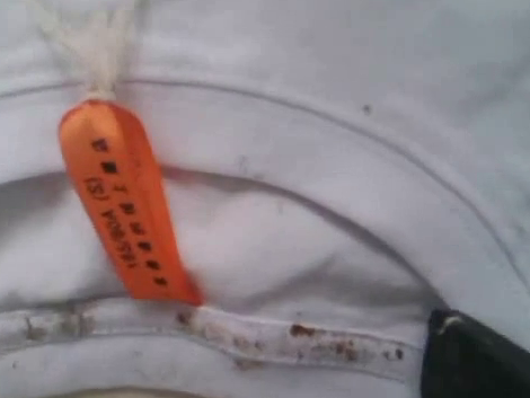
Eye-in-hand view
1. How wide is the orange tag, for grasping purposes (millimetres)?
16
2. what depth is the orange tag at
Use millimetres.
112
